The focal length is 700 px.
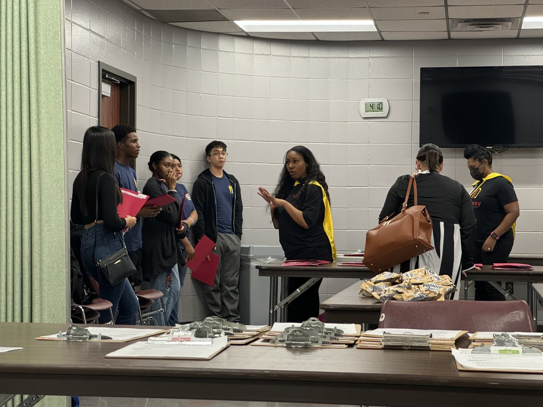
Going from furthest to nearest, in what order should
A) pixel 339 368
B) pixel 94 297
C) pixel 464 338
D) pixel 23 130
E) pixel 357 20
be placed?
pixel 357 20
pixel 94 297
pixel 23 130
pixel 464 338
pixel 339 368

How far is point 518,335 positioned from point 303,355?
0.60 meters

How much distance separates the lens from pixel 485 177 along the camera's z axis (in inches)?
228

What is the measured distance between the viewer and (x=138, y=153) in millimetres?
5281

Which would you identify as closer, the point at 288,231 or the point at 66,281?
the point at 66,281

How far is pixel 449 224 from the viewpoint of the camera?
161 inches

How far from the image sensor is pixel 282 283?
4.70 metres

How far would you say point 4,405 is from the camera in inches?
110

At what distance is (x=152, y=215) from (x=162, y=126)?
1691 millimetres

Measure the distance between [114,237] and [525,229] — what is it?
14.5 ft

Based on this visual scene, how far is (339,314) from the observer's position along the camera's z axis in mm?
3082

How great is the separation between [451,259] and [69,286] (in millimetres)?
2208

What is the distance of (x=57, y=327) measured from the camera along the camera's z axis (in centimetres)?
215

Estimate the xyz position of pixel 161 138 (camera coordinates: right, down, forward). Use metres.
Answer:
(-1.01, -0.60, 6.41)

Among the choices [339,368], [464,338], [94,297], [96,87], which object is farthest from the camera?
[96,87]

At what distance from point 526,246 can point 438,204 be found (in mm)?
3161

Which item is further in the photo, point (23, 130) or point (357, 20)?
point (357, 20)

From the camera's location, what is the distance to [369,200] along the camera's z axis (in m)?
7.06

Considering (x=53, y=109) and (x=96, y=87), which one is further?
(x=96, y=87)

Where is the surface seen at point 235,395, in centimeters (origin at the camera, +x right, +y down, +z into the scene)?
(-8, 41, 148)

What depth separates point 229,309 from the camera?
6648 mm

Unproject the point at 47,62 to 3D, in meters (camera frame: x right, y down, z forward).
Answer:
(-0.94, -0.59, 2.92)

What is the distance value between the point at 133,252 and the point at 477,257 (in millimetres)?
2762
